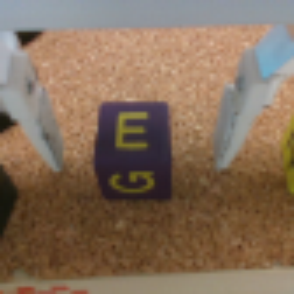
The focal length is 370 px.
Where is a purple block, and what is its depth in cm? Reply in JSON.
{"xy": [134, 152], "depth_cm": 16.2}
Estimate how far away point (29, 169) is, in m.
0.20
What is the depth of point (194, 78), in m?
0.23
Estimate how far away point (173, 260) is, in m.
0.17
